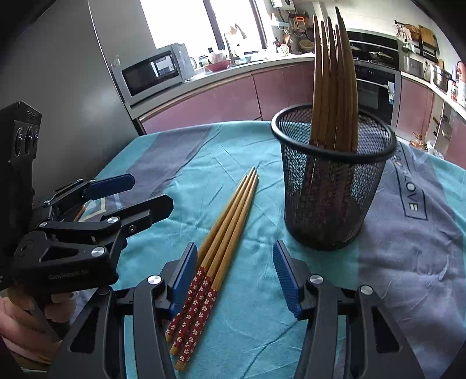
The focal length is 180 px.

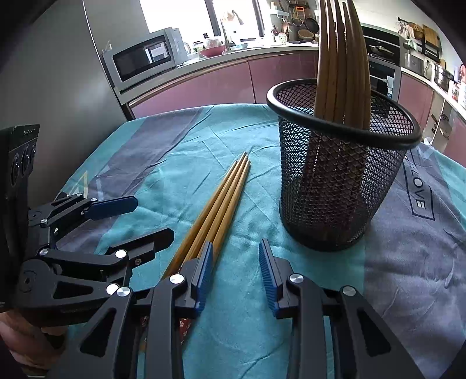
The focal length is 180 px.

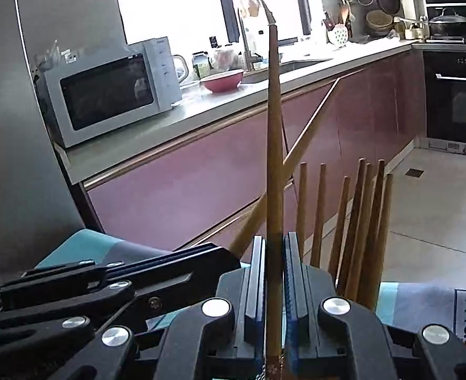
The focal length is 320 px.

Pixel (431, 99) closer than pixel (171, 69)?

No

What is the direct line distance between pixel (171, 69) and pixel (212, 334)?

Around 1.095 m

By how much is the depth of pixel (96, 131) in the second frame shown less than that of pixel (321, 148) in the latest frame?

0.920 m

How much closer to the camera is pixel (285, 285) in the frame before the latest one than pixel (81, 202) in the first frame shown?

0.050 m

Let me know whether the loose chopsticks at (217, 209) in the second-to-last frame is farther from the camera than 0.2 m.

No

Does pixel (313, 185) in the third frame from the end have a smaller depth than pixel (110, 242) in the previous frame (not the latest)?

Yes

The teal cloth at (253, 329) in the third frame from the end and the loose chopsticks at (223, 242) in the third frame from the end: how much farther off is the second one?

Around 0.054 m

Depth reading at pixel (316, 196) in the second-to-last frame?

Around 0.088 m

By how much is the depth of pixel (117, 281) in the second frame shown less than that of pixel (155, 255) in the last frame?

0.373 m

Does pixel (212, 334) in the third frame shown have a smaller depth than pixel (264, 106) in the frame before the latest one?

Yes

